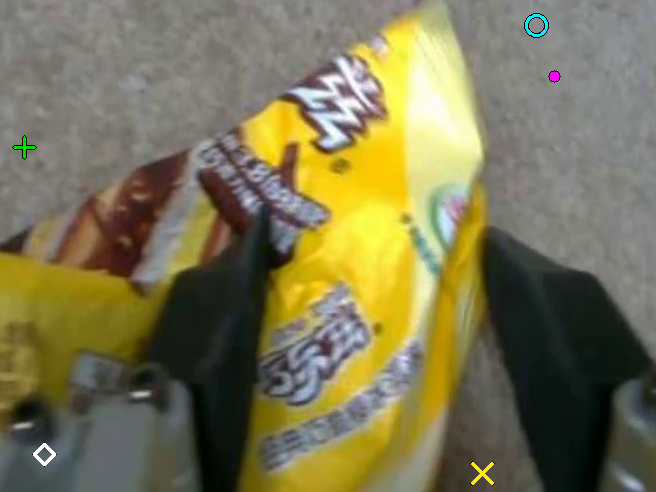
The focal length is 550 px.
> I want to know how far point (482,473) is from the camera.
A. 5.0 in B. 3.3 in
A. 5.0 in
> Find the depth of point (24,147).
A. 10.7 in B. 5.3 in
B. 5.3 in
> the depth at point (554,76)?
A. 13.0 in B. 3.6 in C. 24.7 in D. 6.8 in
D. 6.8 in
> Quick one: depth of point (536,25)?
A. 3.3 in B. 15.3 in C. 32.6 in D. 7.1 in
D. 7.1 in
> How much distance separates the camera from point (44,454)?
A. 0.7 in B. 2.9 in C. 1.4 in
B. 2.9 in
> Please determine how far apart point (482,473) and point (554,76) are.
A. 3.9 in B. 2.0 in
A. 3.9 in
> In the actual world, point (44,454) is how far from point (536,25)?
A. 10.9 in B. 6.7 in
B. 6.7 in
